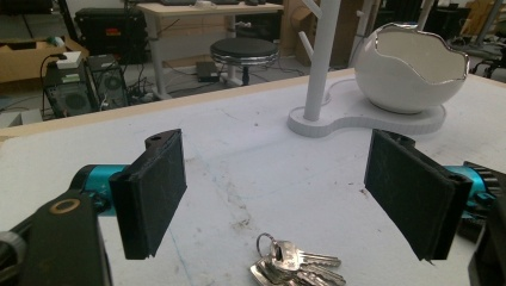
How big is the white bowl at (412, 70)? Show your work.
True size ≈ 12.4 cm
Edge pixels: (361, 52), (457, 91)
Size in the image = √((457 − 361)² + (91 − 52)²) = 104 px
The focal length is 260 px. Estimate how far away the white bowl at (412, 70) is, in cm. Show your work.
Depth = focal length × true size / size in the image = 260 × 12.4 / 104 = 31.0 cm
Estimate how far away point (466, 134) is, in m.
0.344
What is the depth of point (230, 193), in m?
0.229
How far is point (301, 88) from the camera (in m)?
0.451
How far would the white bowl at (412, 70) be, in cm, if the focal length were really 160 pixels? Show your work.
Depth = focal length × true size / size in the image = 160 × 12.4 / 104 = 19.1 cm
